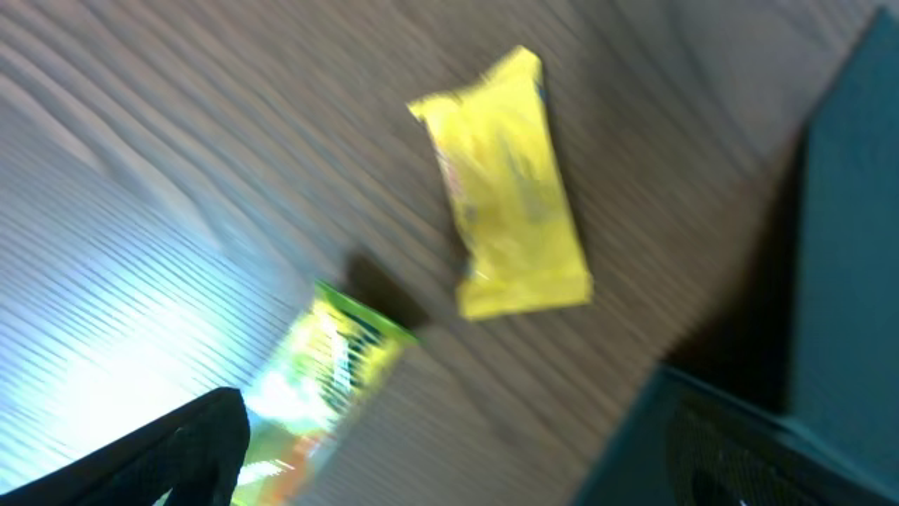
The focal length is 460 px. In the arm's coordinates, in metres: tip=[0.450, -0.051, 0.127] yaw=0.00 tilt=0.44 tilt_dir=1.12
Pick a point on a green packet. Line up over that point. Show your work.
Green packet: pixel (326, 370)
Going straight down, the gripper lands at: (395, 304)
Error right in the image ≈ -0.032 m
Error up in the image ≈ -0.024 m
Image right, in the arm's axes = (cos(yaw), sin(yaw)) = (cos(0.00), sin(0.00)) = (1.000, 0.000)
Image up, in the arm's axes = (-sin(yaw), cos(yaw)) = (0.000, 1.000)
Move = error right × image right + error up × image up = -0.032 × (1.000, 0.000) + (-0.024) × (0.000, 1.000) = (-0.032, -0.024) m
New position = tip + move = (0.450, -0.051) + (-0.032, -0.024) = (0.418, -0.075) m
Length of the move = √((-0.032)² + (-0.024)²) = 0.040 m
Lined up before the move (within 0.02 m)? 0.040 ≥ 0.02, so no
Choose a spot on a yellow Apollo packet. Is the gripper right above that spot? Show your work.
Yellow Apollo packet: pixel (485, 118)
Going straight down, the gripper lands at: (395, 304)
Error right in the image ≈ 0.035 m
Error up in the image ≈ 0.085 m
Image right, in the arm's axes = (cos(yaw), sin(yaw)) = (cos(0.00), sin(0.00)) = (1.000, 0.000)
Image up, in the arm's axes = (-sin(yaw), cos(yaw)) = (0.000, 1.000)
Move = error right × image right + error up × image up = 0.035 × (1.000, 0.000) + 0.085 × (0.000, 1.000) = (0.035, 0.085) m
New position = tip + move = (0.450, -0.051) + (0.035, 0.085) = (0.485, 0.034) m
Length of the move = √(0.035² + 0.085²) = 0.092 m
Lined up (within 0.02 m)? 0.092 ≥ 0.02, so no
